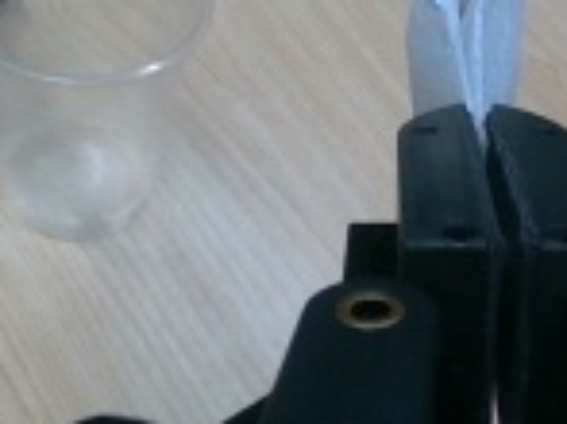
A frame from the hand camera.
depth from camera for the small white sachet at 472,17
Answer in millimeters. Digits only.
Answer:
120
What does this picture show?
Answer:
It shows a black gripper pinching a pale, whitish item over a light wood-grain surface, with a clear cup off to the left.
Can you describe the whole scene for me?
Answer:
A black gripper with its jaws nearly closed holds something pale and whitish, like a thin packet or folded sheet, above a light wood-grain surface. A clear, empty-looking plastic cup stands on the surface to the left. Part of another dark shape shows at the bottom edge.
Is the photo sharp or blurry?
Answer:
It's rather soft and blurry, with little fine detail.
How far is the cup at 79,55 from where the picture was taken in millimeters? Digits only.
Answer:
289
